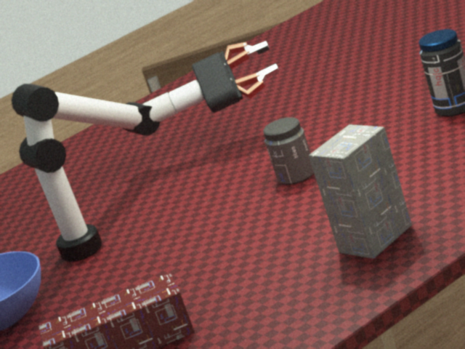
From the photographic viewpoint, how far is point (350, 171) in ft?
5.583

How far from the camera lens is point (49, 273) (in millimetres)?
2050

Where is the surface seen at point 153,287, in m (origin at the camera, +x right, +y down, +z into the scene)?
(-0.113, 0.162, 1.732)

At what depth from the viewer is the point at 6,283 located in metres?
2.003

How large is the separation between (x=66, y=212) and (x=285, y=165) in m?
0.377

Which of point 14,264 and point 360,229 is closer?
point 360,229

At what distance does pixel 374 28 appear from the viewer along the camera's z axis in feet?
8.767

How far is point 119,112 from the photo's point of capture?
7.151 feet

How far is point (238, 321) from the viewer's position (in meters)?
1.713

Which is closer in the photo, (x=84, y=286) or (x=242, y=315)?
(x=242, y=315)

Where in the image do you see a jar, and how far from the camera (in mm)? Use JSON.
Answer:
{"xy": [288, 150], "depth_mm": 2036}

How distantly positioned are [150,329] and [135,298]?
0.050m

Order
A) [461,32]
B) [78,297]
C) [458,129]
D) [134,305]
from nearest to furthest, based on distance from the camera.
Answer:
[134,305]
[78,297]
[458,129]
[461,32]

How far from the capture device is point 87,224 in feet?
6.876

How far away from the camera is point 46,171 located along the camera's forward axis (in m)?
1.989

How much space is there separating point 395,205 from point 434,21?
919 millimetres

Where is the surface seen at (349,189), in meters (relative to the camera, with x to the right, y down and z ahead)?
(0.166, 0.021, 1.713)

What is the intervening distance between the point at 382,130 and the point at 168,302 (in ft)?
1.289
